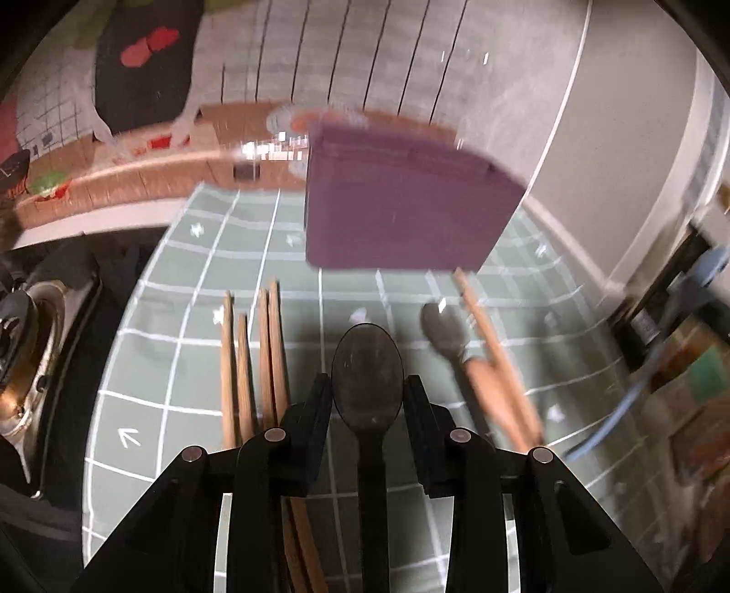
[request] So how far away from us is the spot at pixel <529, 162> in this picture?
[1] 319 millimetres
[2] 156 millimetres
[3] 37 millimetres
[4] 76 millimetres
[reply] 1
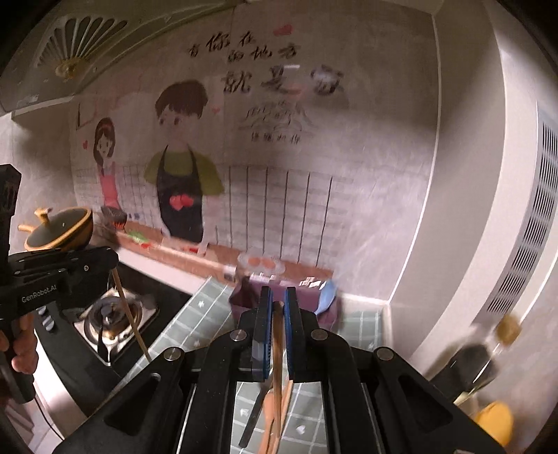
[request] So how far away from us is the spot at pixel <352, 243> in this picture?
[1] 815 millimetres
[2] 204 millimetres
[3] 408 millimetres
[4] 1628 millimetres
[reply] 3
